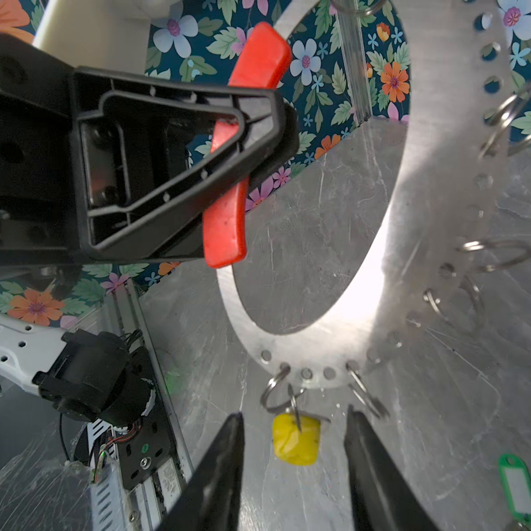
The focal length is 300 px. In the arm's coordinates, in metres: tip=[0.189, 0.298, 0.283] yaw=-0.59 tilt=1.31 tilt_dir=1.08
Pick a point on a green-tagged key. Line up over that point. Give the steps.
Green-tagged key: at (519, 490)
Where the gripper would land: below the image
Error right in the image ≈ 0.115 m
Error up in the image ≈ 0.025 m
Image right, in the arm's axes = (cos(yaw), sin(yaw)) = (cos(-0.59), sin(-0.59)) = (0.831, -0.556)
Image up, in the arm's axes = (-sin(yaw), cos(yaw)) = (0.556, 0.831)
Move = error right × image right + error up × image up = 0.115 × (0.831, -0.556) + 0.025 × (0.556, 0.831) = (0.109, -0.043) m
Target = tip + move = (0.189, 0.298) + (0.109, -0.043) = (0.298, 0.255) m
Distance to move = √(0.109² + (-0.043)²) = 0.117 m
Lined up before moving (within 0.02 m)? 0.117 ≥ 0.02, so no
